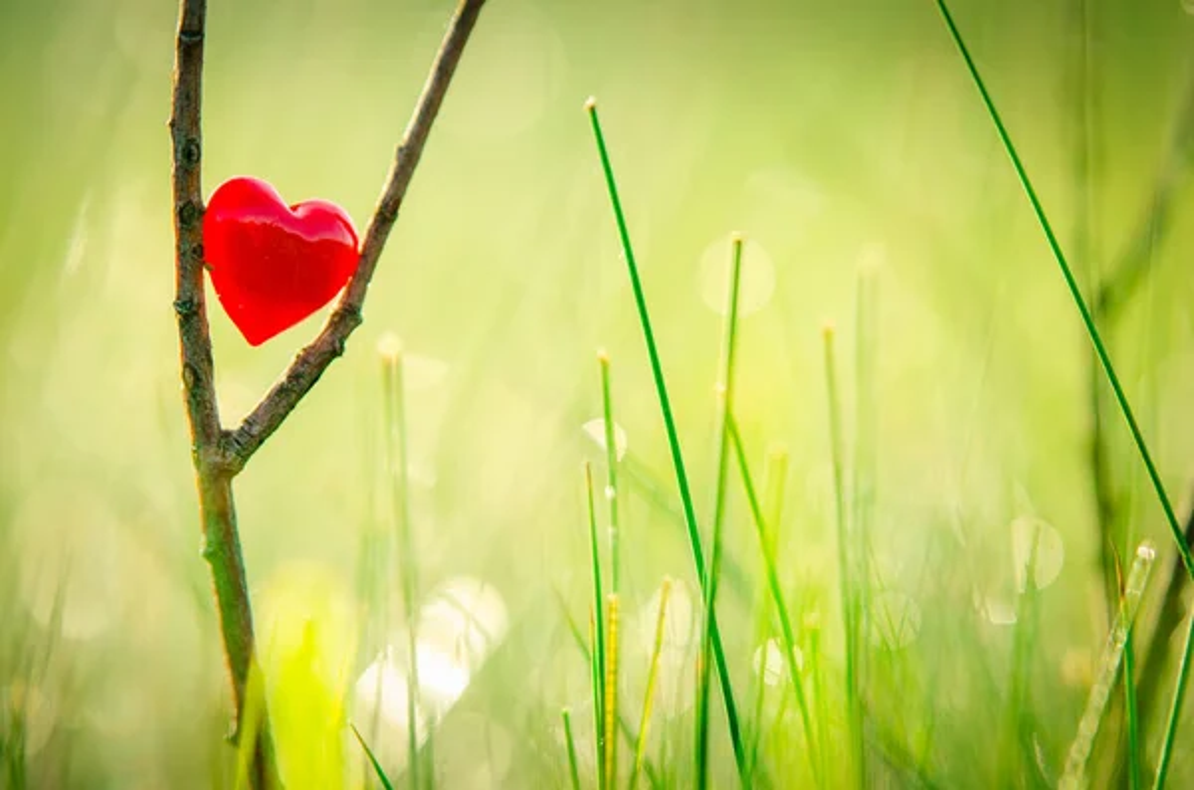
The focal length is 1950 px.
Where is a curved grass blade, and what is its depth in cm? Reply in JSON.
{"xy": [669, 434], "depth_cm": 24.8}
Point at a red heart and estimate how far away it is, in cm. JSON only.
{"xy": [273, 255], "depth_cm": 25.3}
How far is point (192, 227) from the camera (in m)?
0.24
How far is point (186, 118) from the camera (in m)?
0.24
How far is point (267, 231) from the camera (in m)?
0.25
